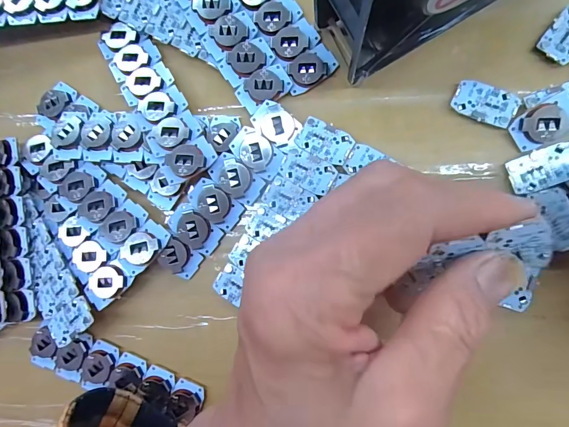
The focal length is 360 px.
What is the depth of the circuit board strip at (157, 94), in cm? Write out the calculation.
Edges: (111, 27), (193, 176)
Real size ≈ 9.6 cm
Size in the image = √((193 - 111)² + (176 - 27)²) = 170 px
Distance from the camera = focal length × real size / size in the image = 360 × 9.6 / 170 = 20.3 cm
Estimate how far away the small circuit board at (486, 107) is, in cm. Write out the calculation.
Edges: (454, 93), (516, 114)
Real size ≈ 3.3 cm
Size in the image = √((516 - 454)² + (114 - 93)²) = 65 px
Distance from the camera = focal length × real size / size in the image = 360 × 3.3 / 65 = 18.3 cm
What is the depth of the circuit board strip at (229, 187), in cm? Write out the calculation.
Edges: (268, 101), (174, 273)
Real size ≈ 10.6 cm
Size in the image = √((268 - 174)² + (273 - 101)²) = 196 px
Distance from the camera = focal length × real size / size in the image = 360 × 10.6 / 196 = 19.5 cm
